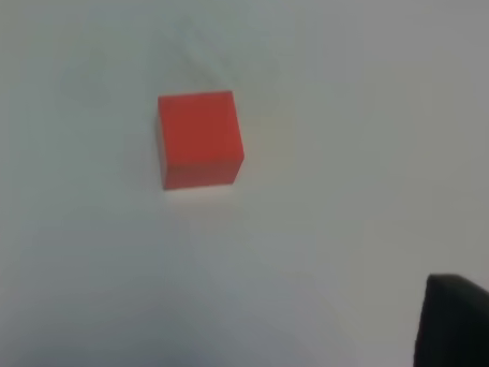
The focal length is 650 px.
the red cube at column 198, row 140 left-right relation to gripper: right
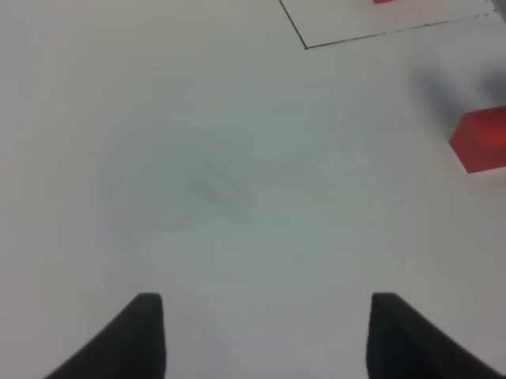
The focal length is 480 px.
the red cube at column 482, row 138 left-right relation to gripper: right
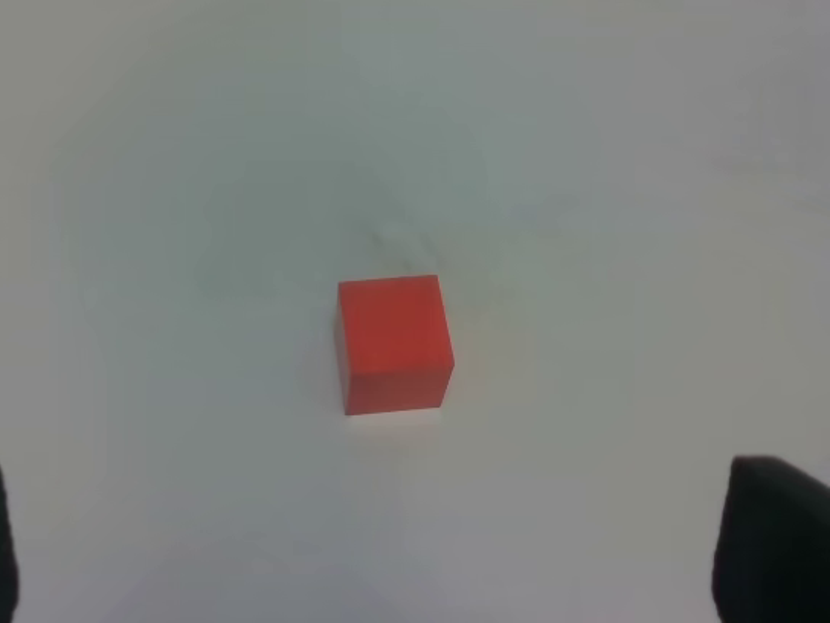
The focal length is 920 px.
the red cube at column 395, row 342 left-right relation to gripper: right
